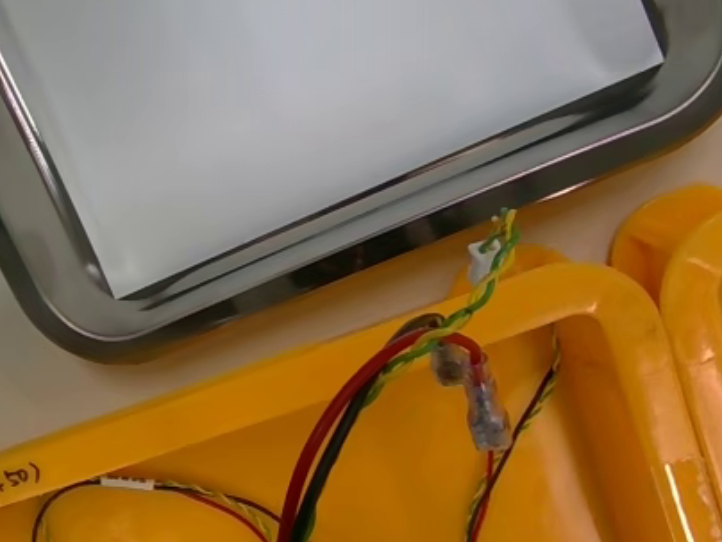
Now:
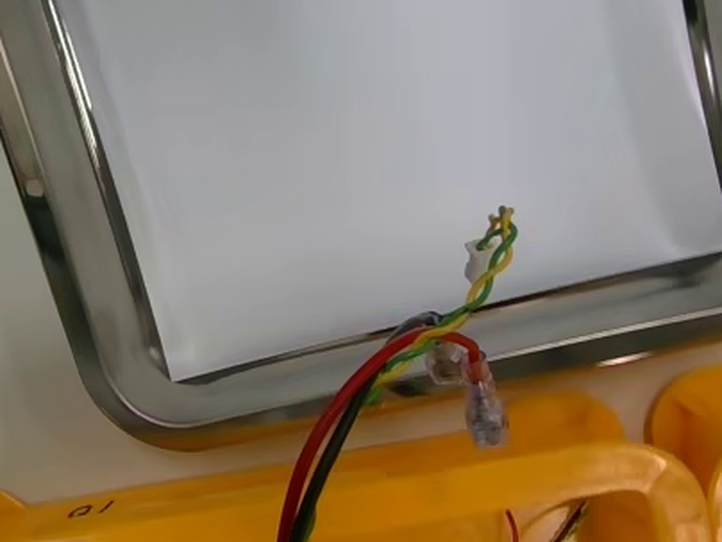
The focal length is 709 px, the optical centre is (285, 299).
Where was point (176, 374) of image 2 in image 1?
[118, 291]
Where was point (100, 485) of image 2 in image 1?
[68, 422]
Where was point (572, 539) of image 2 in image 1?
[549, 402]
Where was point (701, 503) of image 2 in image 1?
[656, 316]
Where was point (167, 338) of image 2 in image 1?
[104, 255]
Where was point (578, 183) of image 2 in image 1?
[495, 21]
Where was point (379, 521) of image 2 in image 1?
[328, 389]
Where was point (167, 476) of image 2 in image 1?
[132, 402]
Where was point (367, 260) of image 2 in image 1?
[292, 140]
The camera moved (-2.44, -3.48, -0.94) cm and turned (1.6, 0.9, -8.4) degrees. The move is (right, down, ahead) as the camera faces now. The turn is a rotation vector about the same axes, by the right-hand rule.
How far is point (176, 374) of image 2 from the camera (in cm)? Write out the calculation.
Same point in image 1: (118, 291)
Lens distortion: small
With the camera's turn undone = (118, 291) rotated by (-1.6, -0.9, 8.4) degrees = (108, 286)
Parallax in y = 286 − 374 = -88 px
Pixels from centre = 286 − 299 = -13 px
Depth = (focal length × move down − pixels from centre × move ahead) ÷ parallax = (709 × (-3.48) − (-13) × (-0.94)) ÷ (-88) = (-2467.32 − 12.22) ÷ (-88) = -2479.54 ÷ (-88) = 28.2 cm
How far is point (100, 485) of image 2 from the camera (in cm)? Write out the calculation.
Same point in image 1: (68, 422)
Lens distortion: small
With the camera's turn undone = (68, 422) rotated by (-1.6, -0.9, 8.4) degrees = (37, 409)
Parallax in y = 409 − 485 = -76 px
Pixels from centre = 409 − 299 = 110 px
Depth = (focal length × move down − pixels from centre × move ahead) ÷ parallax = (709 × (-3.48) − 110 × (-0.94)) ÷ (-76) = (-2467.32 − (-103.4)) ÷ (-76) = -2363.92 ÷ (-76) = 31.1 cm
